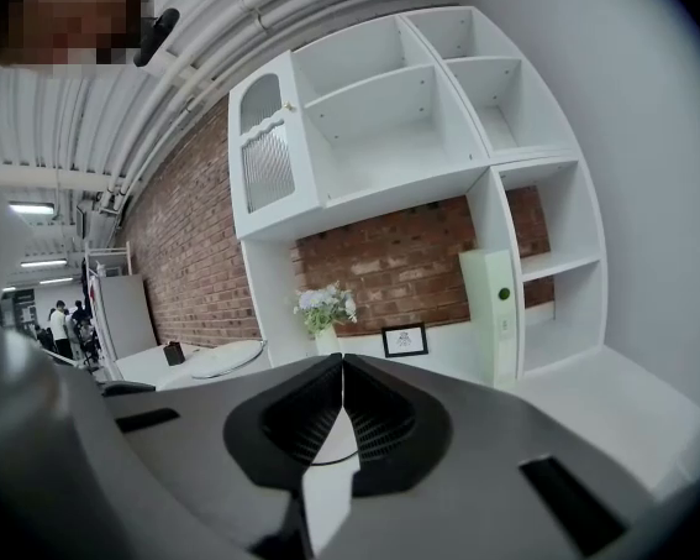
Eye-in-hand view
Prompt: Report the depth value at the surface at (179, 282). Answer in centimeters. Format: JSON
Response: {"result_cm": 122.9}

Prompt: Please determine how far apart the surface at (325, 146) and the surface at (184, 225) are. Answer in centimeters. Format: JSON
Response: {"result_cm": 135.1}

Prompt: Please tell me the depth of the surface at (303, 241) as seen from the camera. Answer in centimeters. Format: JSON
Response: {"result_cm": 82.1}

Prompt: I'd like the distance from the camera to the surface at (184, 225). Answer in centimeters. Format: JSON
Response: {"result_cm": 112.1}

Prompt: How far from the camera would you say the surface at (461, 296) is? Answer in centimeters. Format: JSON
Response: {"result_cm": 66.7}

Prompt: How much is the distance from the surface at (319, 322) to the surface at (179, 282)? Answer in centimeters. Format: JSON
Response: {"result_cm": 150.5}

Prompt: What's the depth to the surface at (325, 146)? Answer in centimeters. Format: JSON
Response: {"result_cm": 54.6}

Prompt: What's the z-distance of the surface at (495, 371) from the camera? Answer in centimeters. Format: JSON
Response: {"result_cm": 36.5}

